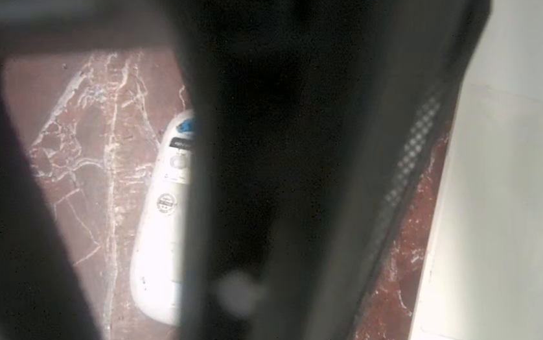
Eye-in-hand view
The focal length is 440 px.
(1) How far away from the viewer does the point at [78, 70] sit (mm)? A rough figure will do. Just the number.
Solution: 279
(2) So how far away from us is the point at [455, 287] in this picture (mm)? A rough figure will do. Just the number.
Solution: 241
(3) From the viewpoint of this shot, is the point at [500, 23] under 560mm away?
Solution: yes
(4) Tell me if the point at [467, 154] is nearer to the camera than 600mm.
Solution: yes
